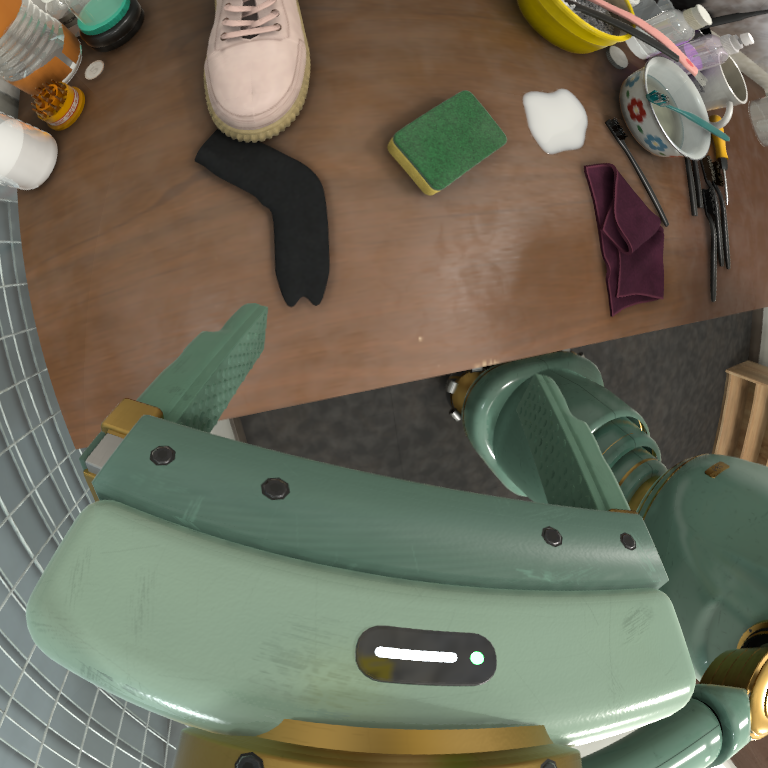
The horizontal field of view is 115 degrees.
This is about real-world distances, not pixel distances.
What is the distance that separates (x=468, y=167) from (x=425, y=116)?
60 mm

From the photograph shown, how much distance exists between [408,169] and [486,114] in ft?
0.31

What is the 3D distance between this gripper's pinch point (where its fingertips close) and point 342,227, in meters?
0.22

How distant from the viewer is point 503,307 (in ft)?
1.22

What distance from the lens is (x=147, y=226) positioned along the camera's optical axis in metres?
0.28

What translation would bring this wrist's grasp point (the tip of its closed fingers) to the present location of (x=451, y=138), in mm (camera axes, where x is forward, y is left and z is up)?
(130, -52, 205)

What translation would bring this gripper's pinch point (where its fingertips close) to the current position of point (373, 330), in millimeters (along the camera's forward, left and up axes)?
(201, 16, 40)

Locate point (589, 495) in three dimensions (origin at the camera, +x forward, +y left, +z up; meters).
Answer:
(0.096, -0.059, -0.032)

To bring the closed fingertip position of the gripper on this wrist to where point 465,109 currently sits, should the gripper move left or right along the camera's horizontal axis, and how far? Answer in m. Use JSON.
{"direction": "right", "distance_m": 0.066}

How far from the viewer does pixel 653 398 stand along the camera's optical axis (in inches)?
56.77

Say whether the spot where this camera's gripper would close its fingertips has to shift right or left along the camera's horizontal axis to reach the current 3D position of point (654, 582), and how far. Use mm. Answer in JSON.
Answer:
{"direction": "right", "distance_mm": 48}

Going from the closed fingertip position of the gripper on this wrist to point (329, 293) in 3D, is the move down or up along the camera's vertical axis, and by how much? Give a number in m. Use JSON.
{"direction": "up", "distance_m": 0.072}

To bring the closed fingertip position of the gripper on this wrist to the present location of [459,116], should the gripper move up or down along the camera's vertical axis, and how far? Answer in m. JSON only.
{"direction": "up", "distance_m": 0.228}

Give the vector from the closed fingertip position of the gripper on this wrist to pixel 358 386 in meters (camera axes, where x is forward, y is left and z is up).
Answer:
(0.214, 0.031, -0.012)

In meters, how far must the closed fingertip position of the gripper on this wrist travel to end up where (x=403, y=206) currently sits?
0.23

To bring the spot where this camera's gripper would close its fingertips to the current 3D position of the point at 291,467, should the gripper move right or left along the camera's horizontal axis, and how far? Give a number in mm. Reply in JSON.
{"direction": "left", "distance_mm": 23}

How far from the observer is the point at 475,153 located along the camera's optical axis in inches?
11.42

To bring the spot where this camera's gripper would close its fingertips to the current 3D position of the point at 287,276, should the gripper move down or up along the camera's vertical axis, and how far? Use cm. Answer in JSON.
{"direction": "up", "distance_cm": 8.3}

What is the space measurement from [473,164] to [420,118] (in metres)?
0.06

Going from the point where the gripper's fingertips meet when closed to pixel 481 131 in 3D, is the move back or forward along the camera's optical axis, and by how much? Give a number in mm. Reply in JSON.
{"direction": "forward", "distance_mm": 132}
